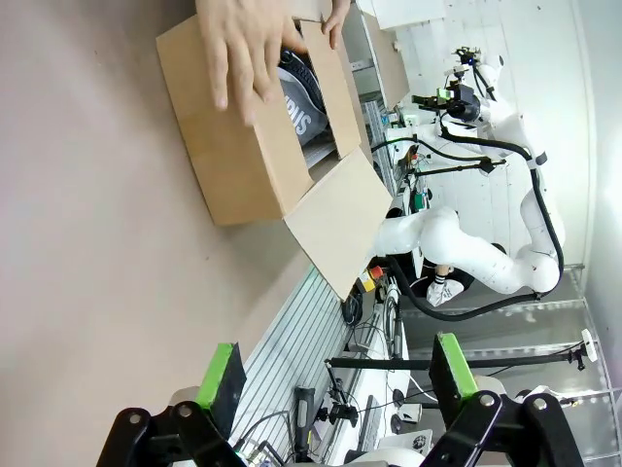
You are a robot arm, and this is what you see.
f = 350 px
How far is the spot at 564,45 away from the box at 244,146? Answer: 3117 mm
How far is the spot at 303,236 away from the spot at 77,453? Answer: 345 mm
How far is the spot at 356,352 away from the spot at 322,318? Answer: 218 mm
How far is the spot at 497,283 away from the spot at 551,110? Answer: 2456 mm
